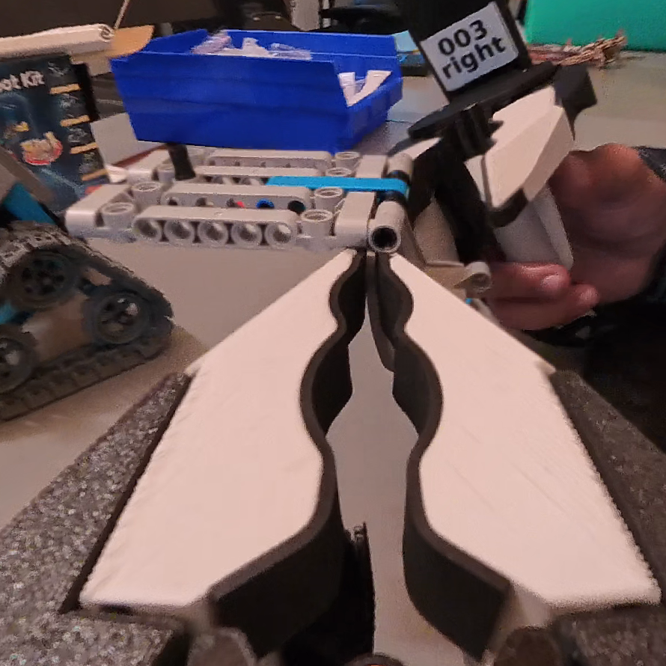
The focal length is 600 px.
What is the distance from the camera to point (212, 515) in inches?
2.94

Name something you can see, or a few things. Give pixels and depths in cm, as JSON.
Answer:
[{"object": "tracked blue model", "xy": [29, 295], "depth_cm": 31.3}, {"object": "blue bin", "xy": [255, 100], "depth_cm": 65.3}, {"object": "kit box", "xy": [14, 108], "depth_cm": 49.1}, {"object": "short grey tube", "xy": [383, 237], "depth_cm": 14.0}]

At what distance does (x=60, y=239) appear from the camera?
30.1 centimetres

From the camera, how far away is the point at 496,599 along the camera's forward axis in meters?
0.067

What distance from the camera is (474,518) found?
0.072m

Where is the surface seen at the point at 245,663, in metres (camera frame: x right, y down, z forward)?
(-0.008, 0.031, 0.059)

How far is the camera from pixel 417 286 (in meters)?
0.116

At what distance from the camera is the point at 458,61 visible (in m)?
0.285

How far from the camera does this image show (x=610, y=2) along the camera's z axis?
1.255m

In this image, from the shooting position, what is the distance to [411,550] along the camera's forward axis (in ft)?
0.252
